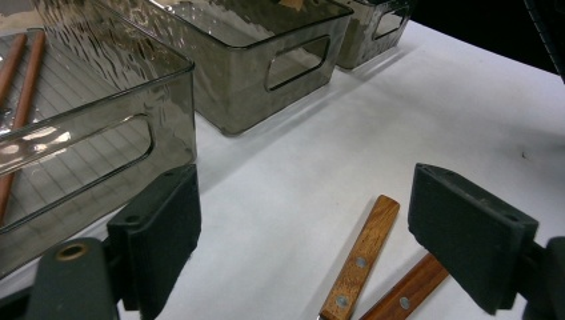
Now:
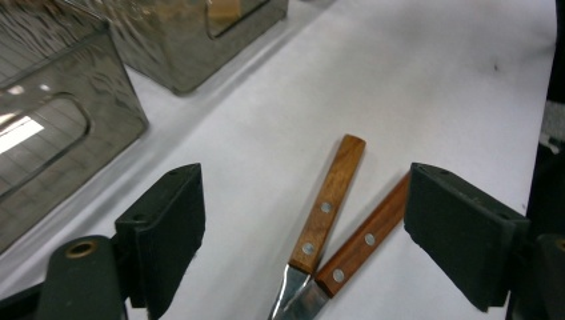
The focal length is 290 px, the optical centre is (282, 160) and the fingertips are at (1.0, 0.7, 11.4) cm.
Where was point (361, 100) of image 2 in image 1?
[396, 166]
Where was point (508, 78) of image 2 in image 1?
[535, 165]
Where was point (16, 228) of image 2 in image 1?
[61, 231]
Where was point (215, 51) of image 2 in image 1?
[266, 102]
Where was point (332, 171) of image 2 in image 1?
[367, 227]
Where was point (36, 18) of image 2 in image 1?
[127, 53]
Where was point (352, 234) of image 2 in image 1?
[386, 294]
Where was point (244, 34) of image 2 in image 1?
[293, 91]
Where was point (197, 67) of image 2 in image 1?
[248, 113]
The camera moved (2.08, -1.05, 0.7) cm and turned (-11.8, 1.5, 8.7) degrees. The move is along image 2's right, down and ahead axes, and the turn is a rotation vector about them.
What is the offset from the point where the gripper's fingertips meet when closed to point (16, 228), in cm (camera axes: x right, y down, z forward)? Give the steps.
Same point in image 1: (61, 231)
Lens distortion: small
With the camera's turn undone = (61, 231) rotated by (11.8, -1.5, -8.7) degrees = (67, 203)
Shift in x = 67 − 16 = 51 px
Pixels from centre = 67 − 282 = -215 px
Depth = (focal length × move right − pixels from centre × move ahead) / shift = (290 × 2.08 − (-215) × 0.7) / 51 = (603.2 − (-150.5)) / 51 = 753.7 / 51 = 14.8 cm
Right of the camera = (x − centre x) × depth / focal length = (16 − 282) × 14.8 / 290 = -13.6 cm
Down from the camera = (y − centre y) × depth / focal length = (228 − 160) × 14.8 / 290 = 3.5 cm
From the fingertips = (right, down, depth) − fingertips = (-13.6, 3.5, 14.8) − (1.0, 0.7, 11.4) = (-14.6, 2.8, 3.4) cm
Between the fingers? no
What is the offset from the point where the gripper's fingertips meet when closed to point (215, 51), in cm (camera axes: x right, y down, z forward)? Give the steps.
Same point in image 1: (266, 102)
Lens distortion: small
With the camera's turn undone = (266, 102) rotated by (11.8, -1.5, -8.7) degrees = (243, 40)
Shift in x = 243 − 215 = 28 px
Pixels from centre = 243 − 282 = -39 px
Depth = (focal length × move right − pixels from centre × move ahead) / shift = (290 × 2.08 − (-39) × 0.7) / 28 = (603.2 − (-27.3)) / 28 = 630.5 / 28 = 22.5 cm
Right of the camera = (x − centre x) × depth / focal length = (215 − 282) × 22.5 / 290 = -5.2 cm
Down from the camera = (y − centre y) × depth / focal length = (51 − 160) × 22.5 / 290 = -8.5 cm
From the fingertips = (right, down, depth) − fingertips = (-5.2, -8.5, 22.5) − (1.0, 0.7, 11.4) = (-6.2, -9.2, 11.1) cm
Between the fingers? no
